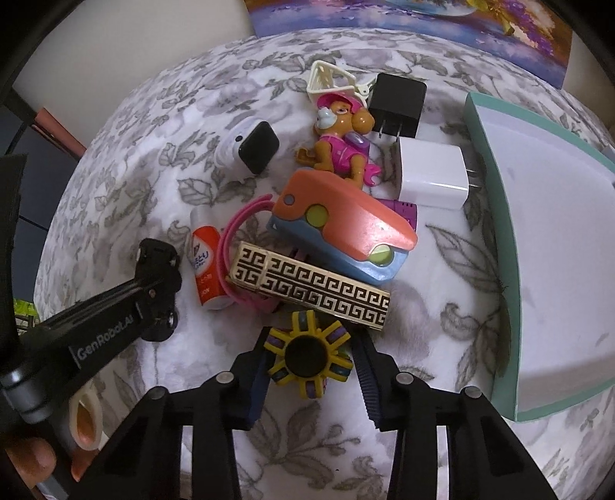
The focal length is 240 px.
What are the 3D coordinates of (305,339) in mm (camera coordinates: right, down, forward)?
(-3, 28, 95)

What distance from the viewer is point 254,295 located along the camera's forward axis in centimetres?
12.1

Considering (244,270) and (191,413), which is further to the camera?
(244,270)

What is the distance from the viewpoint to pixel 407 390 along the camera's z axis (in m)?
0.07

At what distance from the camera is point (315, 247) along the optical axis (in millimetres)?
113

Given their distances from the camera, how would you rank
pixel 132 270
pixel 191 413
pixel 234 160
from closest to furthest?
pixel 191 413
pixel 234 160
pixel 132 270

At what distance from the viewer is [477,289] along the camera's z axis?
0.12m

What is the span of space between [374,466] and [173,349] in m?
0.16

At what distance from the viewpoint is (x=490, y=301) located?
112 mm

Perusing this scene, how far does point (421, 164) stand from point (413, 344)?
0.329 feet

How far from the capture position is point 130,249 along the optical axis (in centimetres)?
18.2

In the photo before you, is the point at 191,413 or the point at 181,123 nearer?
the point at 191,413

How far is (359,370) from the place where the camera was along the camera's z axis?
0.321 ft

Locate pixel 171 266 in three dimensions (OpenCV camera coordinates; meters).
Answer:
(-0.099, -0.003, 0.146)

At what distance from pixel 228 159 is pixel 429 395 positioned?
0.572ft

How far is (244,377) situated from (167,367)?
10.8cm

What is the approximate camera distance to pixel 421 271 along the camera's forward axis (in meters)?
0.13

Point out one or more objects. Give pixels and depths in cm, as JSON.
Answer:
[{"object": "gold-patterned bar", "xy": [307, 282], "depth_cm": 10.9}, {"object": "black charger", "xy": [398, 104], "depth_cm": 13.0}, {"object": "white charger", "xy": [433, 178], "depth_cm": 11.2}, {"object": "orange-blue toy case", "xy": [341, 227], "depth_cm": 10.8}, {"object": "yellow-purple gear toy", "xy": [309, 352], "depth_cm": 9.4}, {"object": "teal-rimmed white tray", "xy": [495, 214], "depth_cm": 11.2}]
